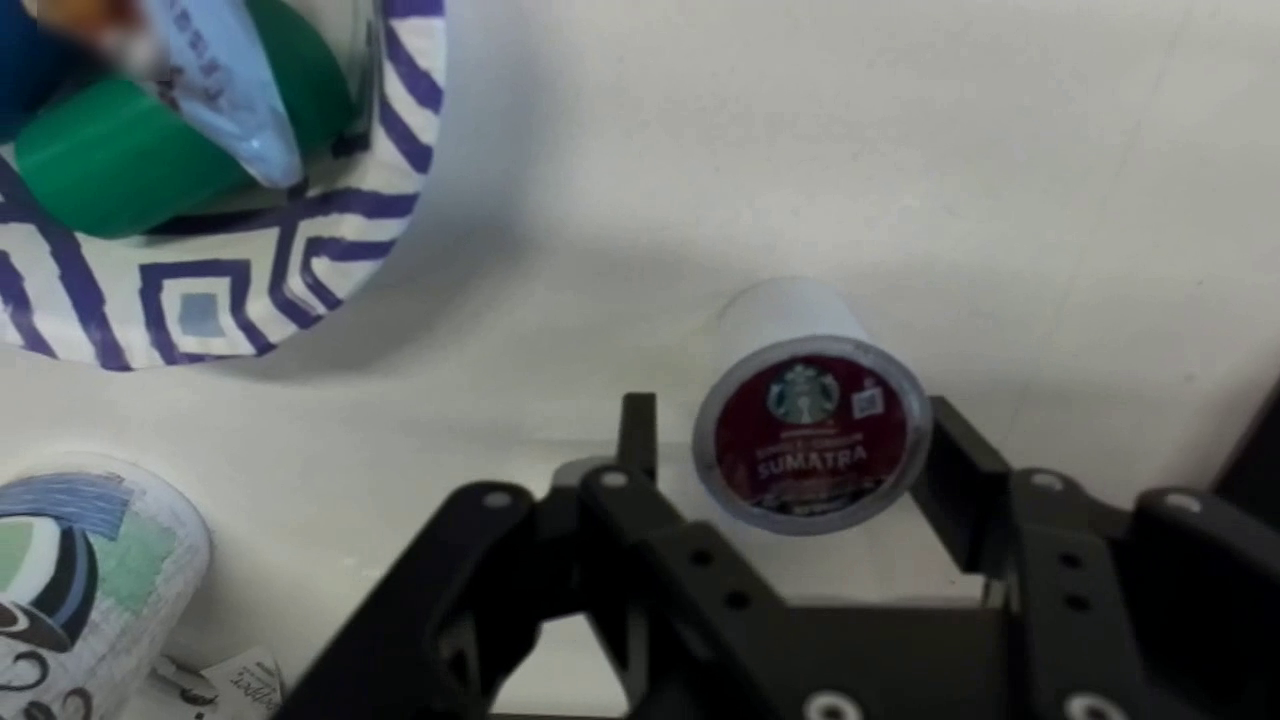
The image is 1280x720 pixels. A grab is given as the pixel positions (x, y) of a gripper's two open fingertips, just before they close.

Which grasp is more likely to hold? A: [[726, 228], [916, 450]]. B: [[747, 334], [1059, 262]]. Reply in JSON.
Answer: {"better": "A", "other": "finger_hits_object"}

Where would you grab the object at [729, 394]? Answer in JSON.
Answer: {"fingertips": [[650, 402], [935, 339]]}

